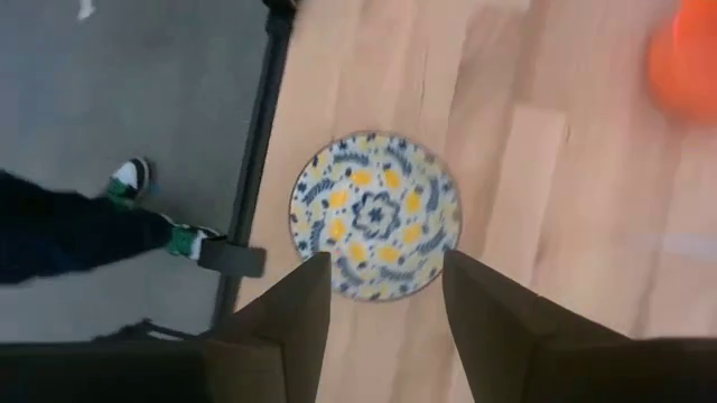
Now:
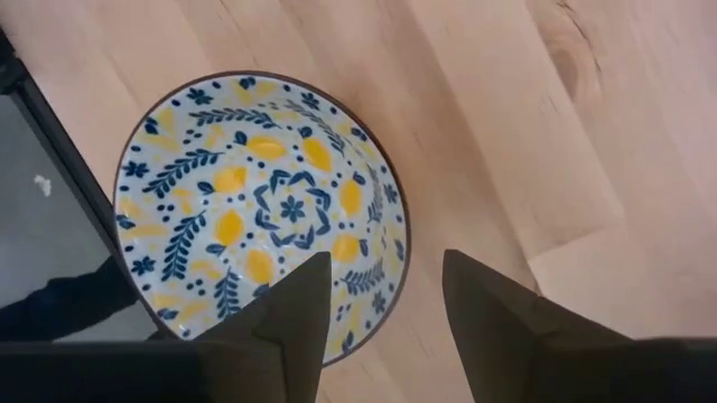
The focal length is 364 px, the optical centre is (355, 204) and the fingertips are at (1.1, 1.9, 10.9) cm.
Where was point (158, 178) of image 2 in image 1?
[342, 154]
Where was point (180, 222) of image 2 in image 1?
[326, 178]
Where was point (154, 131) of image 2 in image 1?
[368, 139]
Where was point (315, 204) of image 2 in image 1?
[389, 222]
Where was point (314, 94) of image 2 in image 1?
[450, 186]
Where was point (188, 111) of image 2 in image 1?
[389, 144]
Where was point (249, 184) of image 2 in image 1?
[366, 187]
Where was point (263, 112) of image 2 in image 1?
[412, 167]
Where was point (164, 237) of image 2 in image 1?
[316, 180]
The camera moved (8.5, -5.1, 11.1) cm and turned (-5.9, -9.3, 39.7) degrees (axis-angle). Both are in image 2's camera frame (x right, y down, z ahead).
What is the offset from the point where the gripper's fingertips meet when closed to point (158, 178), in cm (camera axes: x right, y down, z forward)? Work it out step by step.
Match in image 1: (342, 154)
Lens distortion: small
With the camera's turn undone = (342, 154) rotated by (5.9, 9.3, -39.7) degrees = (355, 119)
Disparity in x = 355 − 158 = 197 px
Pixels from centre = 355 − 355 = 0 px
Depth = (focal length × move right − pixels from centre × move ahead) / disparity = (364 × 8.5 − 0 × 11.1) / 197 = (3094 − 0) / 197 = 3094 / 197 = 15.7 cm
Right of the camera = (x − centre x) × depth / focal length = (158 − 355) × 15.7 / 364 = -8.5 cm
Down from the camera = (y − centre y) × depth / focal length = (178 − 204) × 15.7 / 364 = -1.1 cm
From the fingertips = (right, down, depth) − fingertips = (-8.5, -1.1, 15.7) − (1.1, 1.9, 10.9) = (-9.6, -3.0, 4.8) cm
Between the fingers? no
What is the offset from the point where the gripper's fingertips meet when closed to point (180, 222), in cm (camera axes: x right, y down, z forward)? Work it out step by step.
Match in image 1: (326, 178)
Lens distortion: small
With the camera's turn undone = (326, 178) rotated by (5.9, 9.3, -39.7) degrees = (358, 148)
Disparity in x = 358 − 180 = 178 px
Pixels from centre = 358 − 355 = 3 px
Depth = (focal length × move right − pixels from centre × move ahead) / disparity = (364 × 8.5 − 3 × 11.1) / 178 = (3094 − 33.3) / 178 = 3060.7 / 178 = 17.2 cm
Right of the camera = (x − centre x) × depth / focal length = (180 − 355) × 17.2 / 364 = -8.3 cm
Down from the camera = (y − centre y) × depth / focal length = (222 − 204) × 17.2 / 364 = 0.9 cm
From the fingertips = (right, down, depth) − fingertips = (-8.3, 0.9, 17.2) − (1.1, 1.9, 10.9) = (-9.4, -1.0, 6.3) cm
Between the fingers? no
